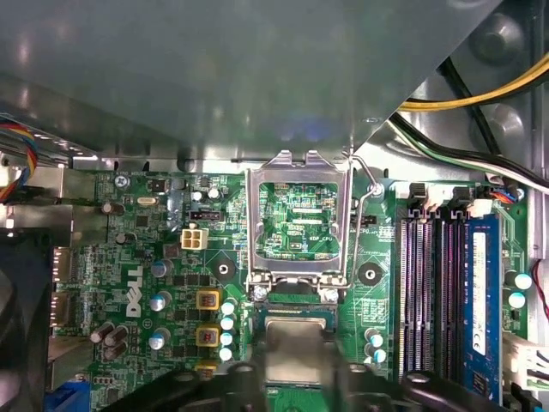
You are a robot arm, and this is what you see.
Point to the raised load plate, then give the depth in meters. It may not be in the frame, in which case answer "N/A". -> (254, 223), 0.17 m
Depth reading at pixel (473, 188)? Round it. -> I'd say 0.17 m.
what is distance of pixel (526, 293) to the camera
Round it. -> Approximately 0.17 m.
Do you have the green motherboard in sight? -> yes
